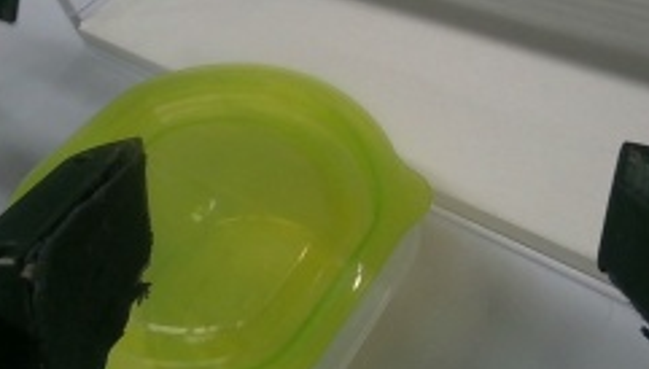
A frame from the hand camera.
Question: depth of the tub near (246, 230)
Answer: 156 millimetres

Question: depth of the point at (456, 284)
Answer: 196 millimetres

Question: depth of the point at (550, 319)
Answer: 185 millimetres

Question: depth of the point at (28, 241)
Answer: 63 millimetres

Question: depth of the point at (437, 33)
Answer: 249 millimetres

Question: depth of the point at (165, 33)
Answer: 278 millimetres

